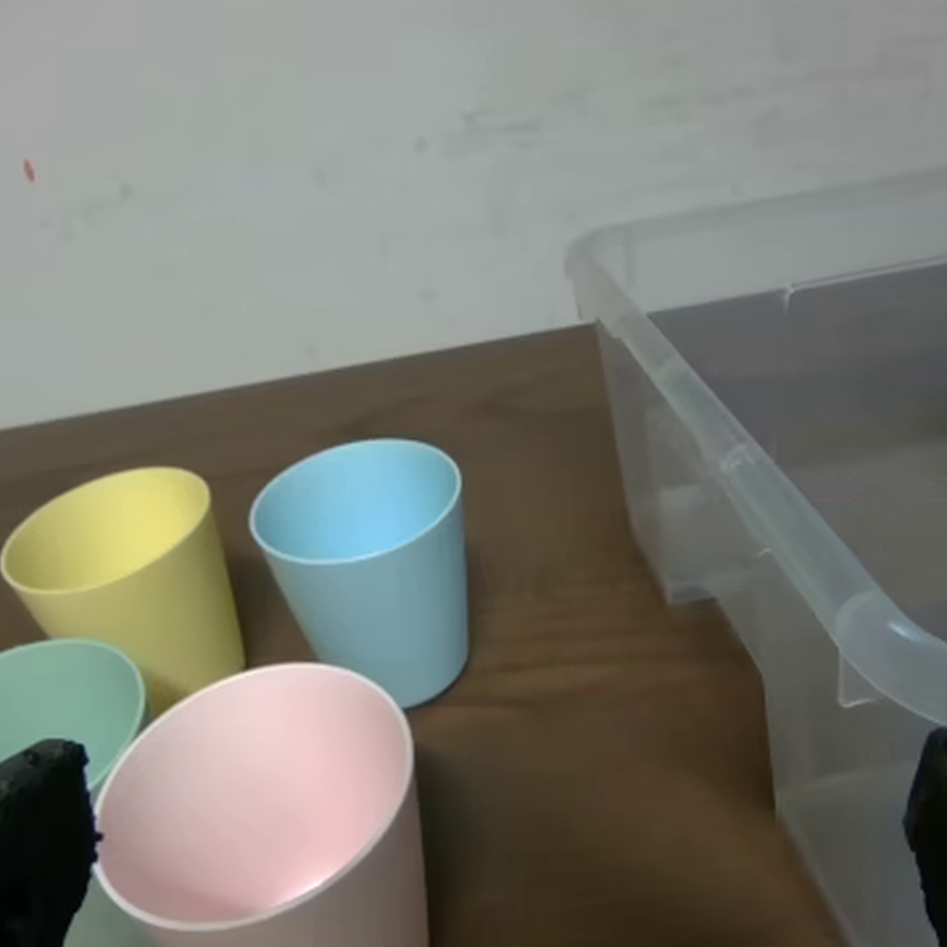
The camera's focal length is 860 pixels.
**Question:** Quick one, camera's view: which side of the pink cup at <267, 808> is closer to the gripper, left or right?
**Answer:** right

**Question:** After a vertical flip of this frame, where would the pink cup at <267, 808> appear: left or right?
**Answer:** left

